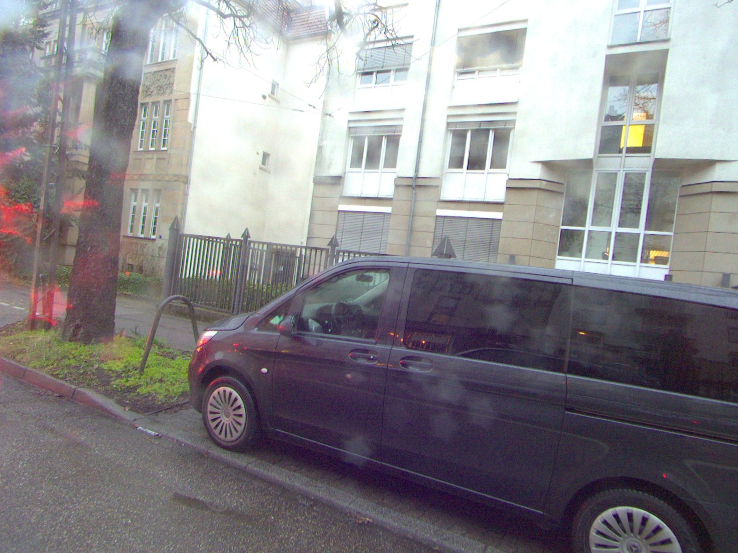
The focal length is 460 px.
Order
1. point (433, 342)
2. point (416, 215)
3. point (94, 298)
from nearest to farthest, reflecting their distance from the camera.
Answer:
point (433, 342), point (94, 298), point (416, 215)

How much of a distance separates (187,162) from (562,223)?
16174mm

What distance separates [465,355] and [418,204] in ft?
41.1

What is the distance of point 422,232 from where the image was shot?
15.0m

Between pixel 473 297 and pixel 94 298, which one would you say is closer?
pixel 473 297

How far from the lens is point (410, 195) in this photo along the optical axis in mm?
15285

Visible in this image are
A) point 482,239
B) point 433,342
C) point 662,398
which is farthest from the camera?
point 482,239

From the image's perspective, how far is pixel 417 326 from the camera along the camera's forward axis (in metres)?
3.24

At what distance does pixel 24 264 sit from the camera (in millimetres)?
15373

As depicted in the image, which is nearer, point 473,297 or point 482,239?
point 473,297

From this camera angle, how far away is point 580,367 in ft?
8.95

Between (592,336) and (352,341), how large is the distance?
5.38ft

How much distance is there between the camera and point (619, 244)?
1564 centimetres

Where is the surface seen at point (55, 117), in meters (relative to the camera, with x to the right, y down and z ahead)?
(-4.73, -2.31, 6.99)

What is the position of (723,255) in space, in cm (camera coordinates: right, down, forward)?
(881, -51, 1119)

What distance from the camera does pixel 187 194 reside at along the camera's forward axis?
68.8ft

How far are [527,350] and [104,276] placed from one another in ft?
19.9

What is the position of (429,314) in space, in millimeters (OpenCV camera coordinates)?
(432, 263, 3214)

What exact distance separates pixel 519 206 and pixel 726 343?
38.2 ft

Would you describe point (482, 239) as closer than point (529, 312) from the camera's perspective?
No

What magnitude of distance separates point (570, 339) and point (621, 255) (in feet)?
45.8

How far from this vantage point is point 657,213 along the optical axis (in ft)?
48.4

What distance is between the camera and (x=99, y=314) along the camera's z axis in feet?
21.3
